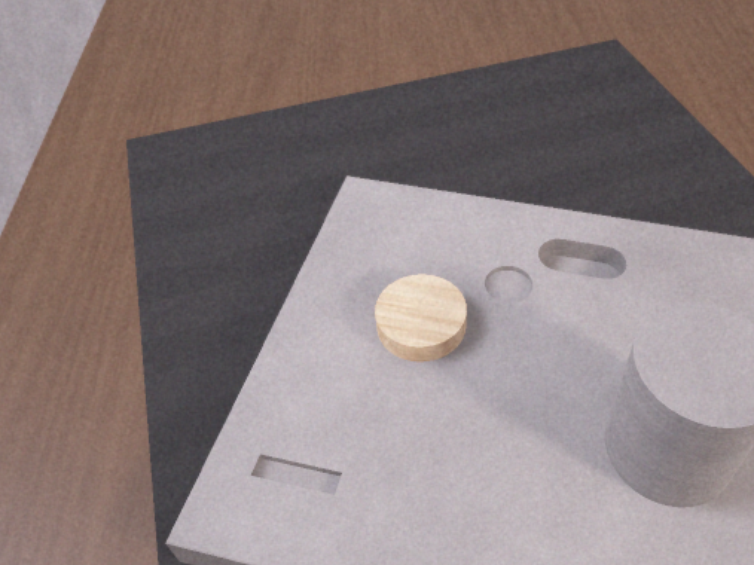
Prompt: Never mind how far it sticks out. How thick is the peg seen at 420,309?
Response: 37 millimetres

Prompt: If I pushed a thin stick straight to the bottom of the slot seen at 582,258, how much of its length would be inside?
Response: 11 millimetres

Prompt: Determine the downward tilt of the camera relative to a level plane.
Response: 49 deg

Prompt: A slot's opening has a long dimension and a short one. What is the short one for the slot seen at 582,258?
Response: 20 millimetres

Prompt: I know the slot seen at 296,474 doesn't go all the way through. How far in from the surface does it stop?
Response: 3 millimetres

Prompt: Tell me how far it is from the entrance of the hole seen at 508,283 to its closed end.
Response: 3 millimetres

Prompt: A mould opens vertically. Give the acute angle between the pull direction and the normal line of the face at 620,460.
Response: 90 deg

